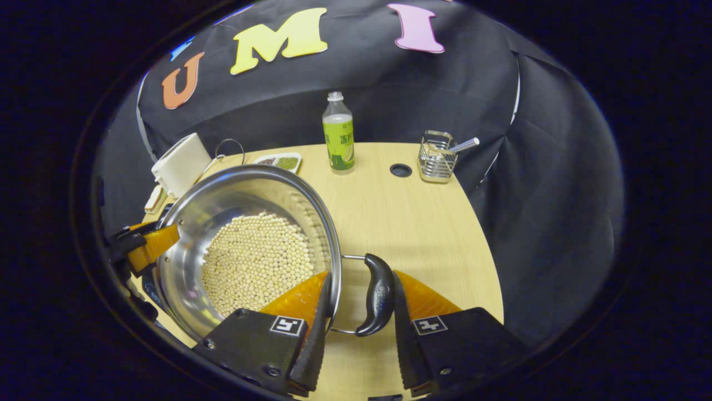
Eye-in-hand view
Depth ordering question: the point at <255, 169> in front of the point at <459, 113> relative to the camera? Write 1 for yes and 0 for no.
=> 1
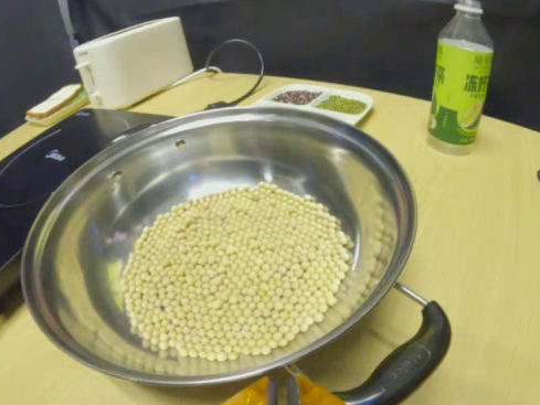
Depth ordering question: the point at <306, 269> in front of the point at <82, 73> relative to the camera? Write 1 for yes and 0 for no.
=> 1
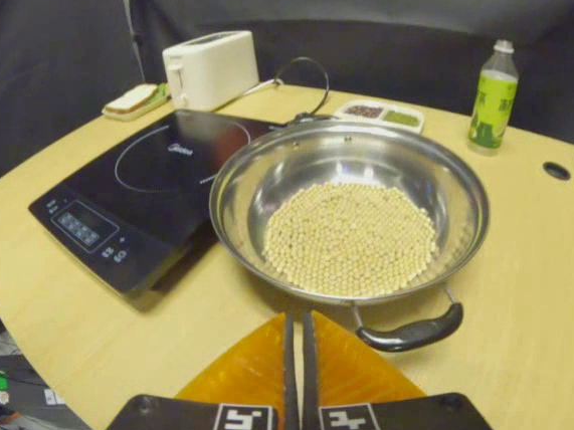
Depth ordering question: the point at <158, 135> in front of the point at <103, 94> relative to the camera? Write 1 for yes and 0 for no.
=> 1
